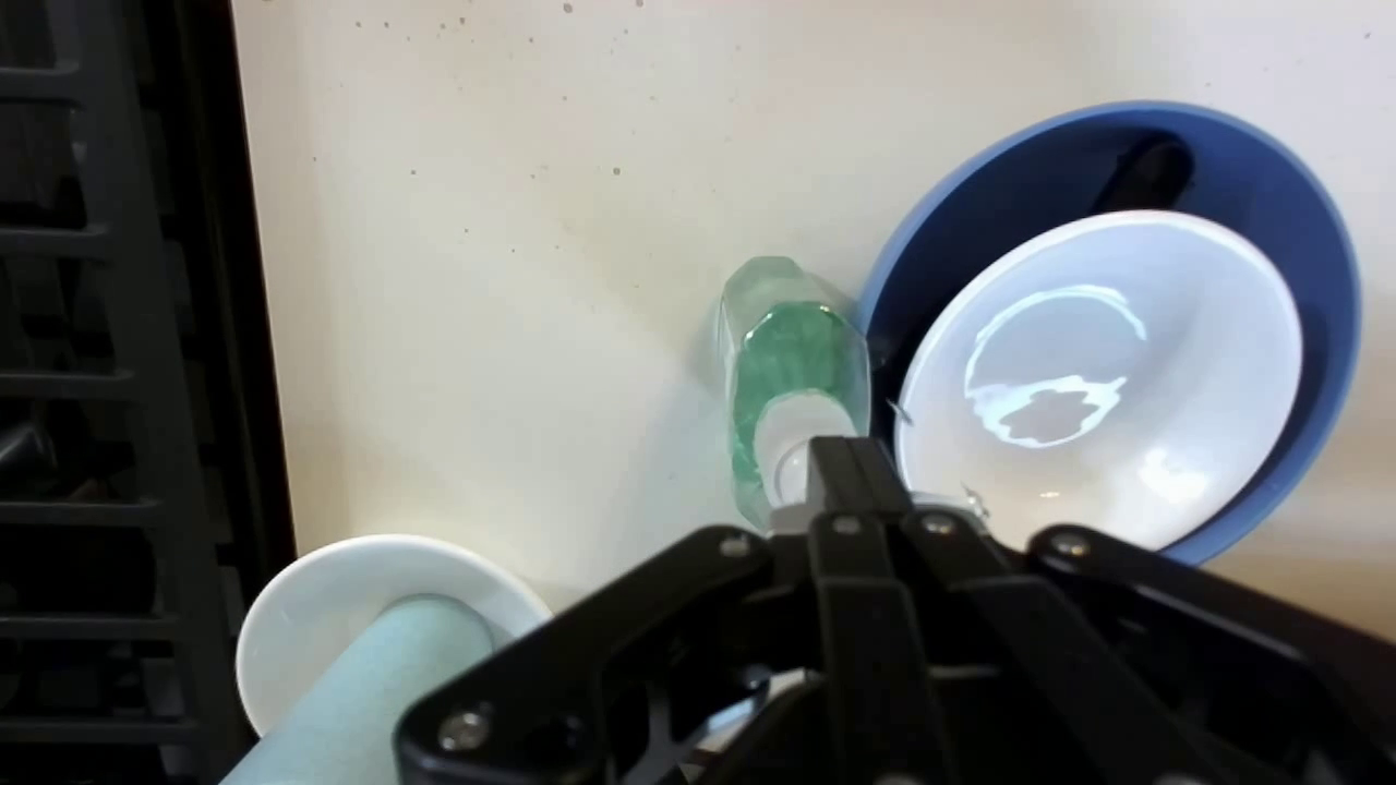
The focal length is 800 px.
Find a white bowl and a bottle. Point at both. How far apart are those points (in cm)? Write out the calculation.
White bowl: pixel (1102, 371), depth ≈ 29.8 cm
Bottle: pixel (803, 349), depth ≈ 22.9 cm
Gap in the image plane ≈ 12.0 cm
Depth gap = 29.8 - 22.9 = 6.9 cm
Straight-line distance = sqrt(gap in the image plane^2 + depth gap^2) = sqrt(12.0^2 + 6.9^2) = 13.8 cm
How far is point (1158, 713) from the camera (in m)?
0.078
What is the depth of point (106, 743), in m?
0.365
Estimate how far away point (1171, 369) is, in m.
0.293
